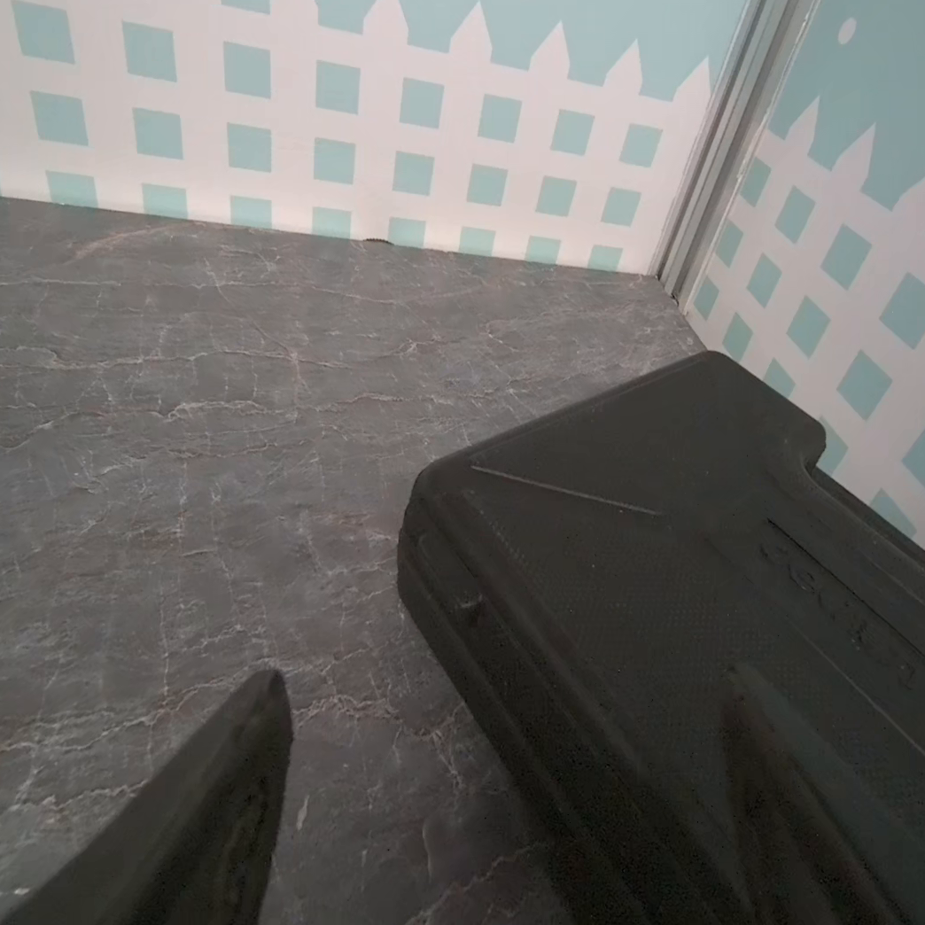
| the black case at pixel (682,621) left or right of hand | right |
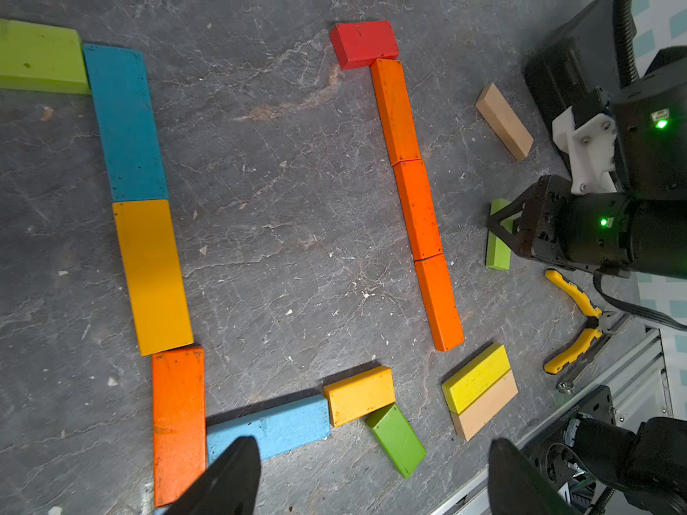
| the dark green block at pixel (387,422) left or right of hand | right |
